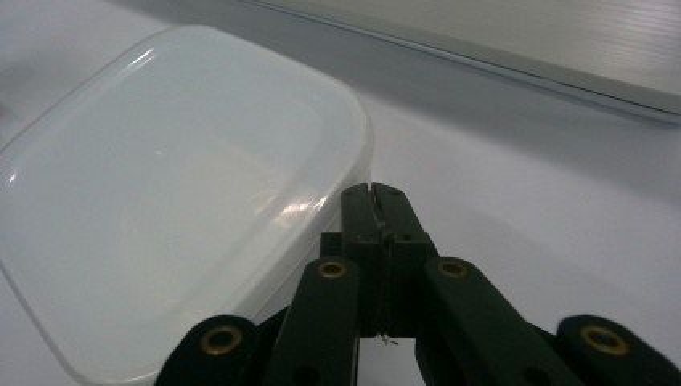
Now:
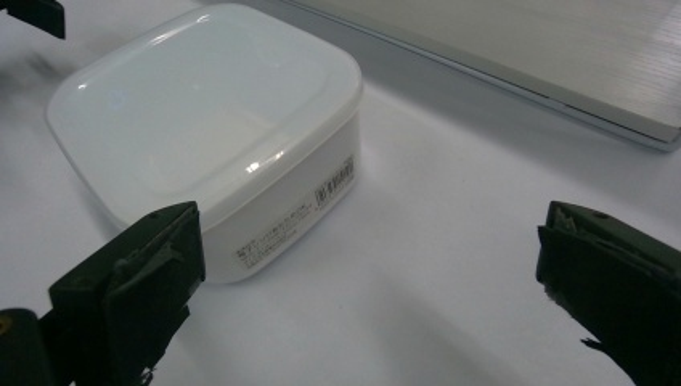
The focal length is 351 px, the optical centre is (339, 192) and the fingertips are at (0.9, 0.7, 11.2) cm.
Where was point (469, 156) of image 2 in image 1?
[462, 160]
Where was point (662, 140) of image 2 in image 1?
[674, 113]
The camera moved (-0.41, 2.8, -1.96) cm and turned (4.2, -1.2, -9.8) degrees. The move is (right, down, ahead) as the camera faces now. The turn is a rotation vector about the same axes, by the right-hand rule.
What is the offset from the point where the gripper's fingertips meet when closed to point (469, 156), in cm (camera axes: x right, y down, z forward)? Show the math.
In image 1: (462, 160)
Lens distortion: small
Without the rotation = (462, 160) rotated by (-4.2, 1.2, 9.8) degrees = (472, 208)
Parallax in y = 208 - 156 = 52 px
Pixels from centre = 208 - 192 = 16 px
Depth = (focal length * move down - pixels from centre * move ahead) / parallax = (351 * 2.8 - 16 * (-1.96)) / 52 = (982.8 - (-31.36)) / 52 = 1014.16 / 52 = 19.5 cm
Right of the camera = (x - centre x) * depth / focal length = (469 - 339) * 19.5 / 351 = 7.2 cm
Down from the camera = (y - centre y) * depth / focal length = (156 - 192) * 19.5 / 351 = -2.0 cm
Offset = (right, down, depth) - fingertips = (7.2, -2.0, 19.5) - (0.9, 0.7, 11.2) = (6.3, -2.7, 8.3) cm
Between the fingers? no
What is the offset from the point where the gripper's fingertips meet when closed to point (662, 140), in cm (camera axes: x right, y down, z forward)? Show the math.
In image 1: (674, 113)
Lens distortion: small
Without the rotation = (674, 113) rotated by (-4.2, 1.2, 9.8) degrees = (692, 197)
Parallax in y = 197 - 140 = 57 px
Pixels from centre = 197 - 192 = 5 px
Depth = (focal length * move down - pixels from centre * move ahead) / parallax = (351 * 2.8 - 5 * (-1.96)) / 57 = (982.8 - (-9.8)) / 57 = 992.6 / 57 = 17.4 cm
Right of the camera: about 16.2 cm
Down from the camera: about -2.6 cm
Offset = (right, down, depth) - fingertips = (16.2, -2.6, 17.4) - (0.9, 0.7, 11.2) = (15.3, -3.3, 6.2) cm
Between the fingers? no
